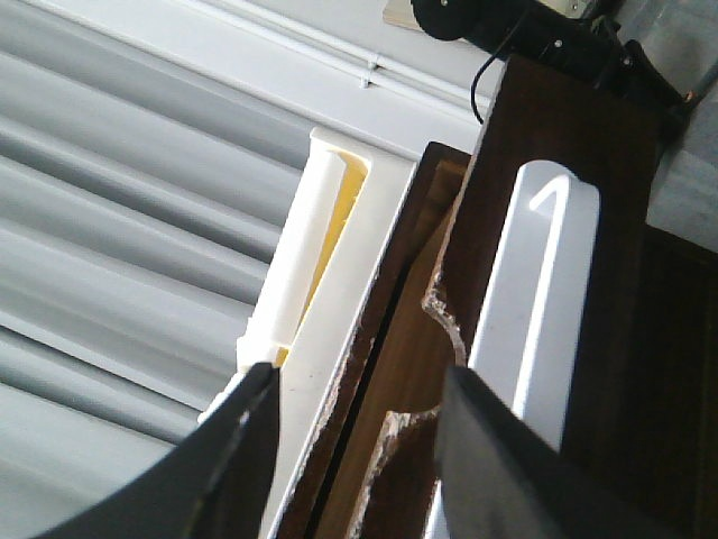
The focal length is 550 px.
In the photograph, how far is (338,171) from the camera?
0.353m

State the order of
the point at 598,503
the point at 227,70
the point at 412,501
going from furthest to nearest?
the point at 227,70 > the point at 412,501 > the point at 598,503

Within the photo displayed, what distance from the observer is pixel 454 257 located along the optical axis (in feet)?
0.704

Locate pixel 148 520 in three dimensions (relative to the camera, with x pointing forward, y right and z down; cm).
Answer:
(6.0, -2.3, 2.9)

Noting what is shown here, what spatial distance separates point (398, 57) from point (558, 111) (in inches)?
37.61

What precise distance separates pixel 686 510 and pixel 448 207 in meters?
0.212

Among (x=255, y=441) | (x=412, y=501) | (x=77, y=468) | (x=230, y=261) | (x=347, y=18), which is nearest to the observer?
(x=255, y=441)

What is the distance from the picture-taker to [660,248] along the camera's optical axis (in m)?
0.353

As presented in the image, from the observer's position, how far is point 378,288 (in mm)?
311

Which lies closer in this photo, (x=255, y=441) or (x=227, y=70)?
(x=255, y=441)

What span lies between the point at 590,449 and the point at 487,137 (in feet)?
0.428

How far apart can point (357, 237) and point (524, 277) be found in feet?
0.446

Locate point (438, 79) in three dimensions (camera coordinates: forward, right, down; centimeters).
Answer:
(113.4, 16.0, -34.3)

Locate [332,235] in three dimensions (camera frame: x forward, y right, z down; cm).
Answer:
(33.6, -1.7, -0.7)

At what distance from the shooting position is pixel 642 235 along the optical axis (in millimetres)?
235

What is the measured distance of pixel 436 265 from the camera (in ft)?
0.714

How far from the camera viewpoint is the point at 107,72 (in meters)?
1.036

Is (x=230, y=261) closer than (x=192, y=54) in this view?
Yes

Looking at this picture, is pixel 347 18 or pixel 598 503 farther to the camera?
pixel 347 18

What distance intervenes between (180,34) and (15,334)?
2.047 ft

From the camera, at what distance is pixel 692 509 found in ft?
0.929

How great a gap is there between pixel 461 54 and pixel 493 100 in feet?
3.295

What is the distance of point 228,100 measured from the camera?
104.8 cm
